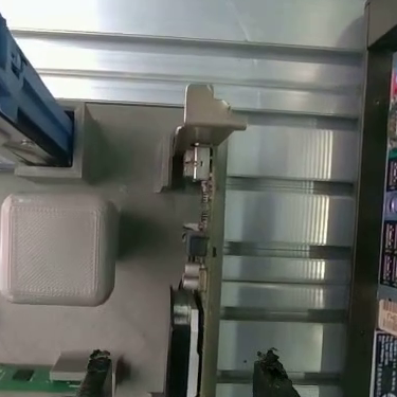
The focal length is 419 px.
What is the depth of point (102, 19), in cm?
24.6
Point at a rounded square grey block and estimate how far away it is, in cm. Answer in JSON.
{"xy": [57, 249], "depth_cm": 10.6}
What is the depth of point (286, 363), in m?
0.259
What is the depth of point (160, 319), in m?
0.249
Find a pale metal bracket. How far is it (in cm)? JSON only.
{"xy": [206, 122], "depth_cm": 12.5}
